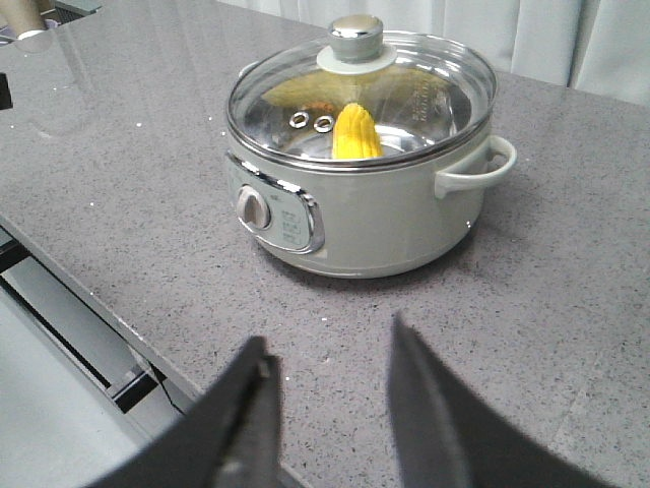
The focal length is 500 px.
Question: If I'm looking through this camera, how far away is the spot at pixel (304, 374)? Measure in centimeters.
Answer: roughly 39.7 cm

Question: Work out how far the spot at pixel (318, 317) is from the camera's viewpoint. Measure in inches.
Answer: roughly 17.2 in

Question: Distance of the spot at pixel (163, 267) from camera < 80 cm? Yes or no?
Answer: yes

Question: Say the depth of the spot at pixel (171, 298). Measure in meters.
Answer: roughly 0.468 m

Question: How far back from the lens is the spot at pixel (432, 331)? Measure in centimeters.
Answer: roughly 41.8 cm

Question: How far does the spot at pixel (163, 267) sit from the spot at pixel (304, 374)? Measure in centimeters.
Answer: roughly 19.3 cm

